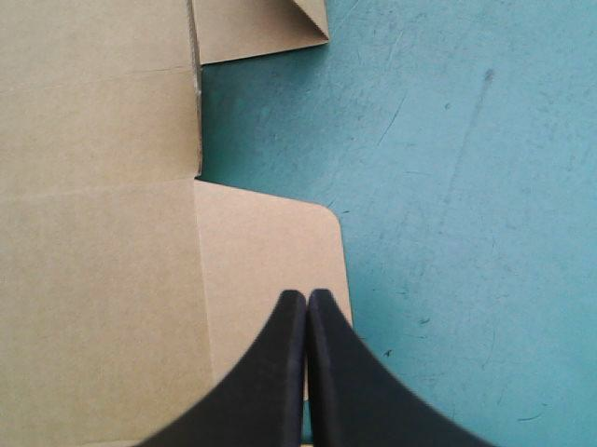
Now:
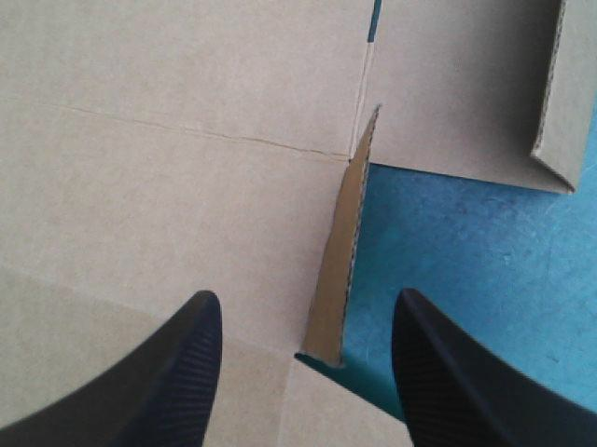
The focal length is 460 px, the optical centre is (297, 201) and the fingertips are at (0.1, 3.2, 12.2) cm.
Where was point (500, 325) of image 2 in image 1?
[316, 131]
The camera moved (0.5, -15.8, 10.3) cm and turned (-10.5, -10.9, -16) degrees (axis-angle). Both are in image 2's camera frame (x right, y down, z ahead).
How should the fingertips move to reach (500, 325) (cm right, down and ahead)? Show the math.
In image 1: (316, 131)
Lens distortion: small
With the camera's turn undone = (316, 131) rotated by (10.5, 10.9, 16) degrees = (440, 60)
Shift in y = 60 - 325 = -265 px
Pixels from centre = 60 - 201 = -141 px
Depth = (focal length * move down - pixels from centre * move ahead) / shift = (460 * (-15.8) - (-141) * 10.3) / (-265) = (-7268 - (-1452.3)) / (-265) = -5815.7 / (-265) = 21.9 cm
Right of the camera = (x - centre x) * depth / focal length = (500 - 297) * 21.9 / 460 = 9.7 cm
Down from the camera = (y - centre y) * depth / focal length = (325 - 201) * 21.9 / 460 = 5.9 cm
Offset = (right, down, depth) - fingertips = (9.7, 5.9, 21.9) - (0.1, 3.2, 12.2) = (9.6, 2.7, 9.7) cm
Between the fingers? no
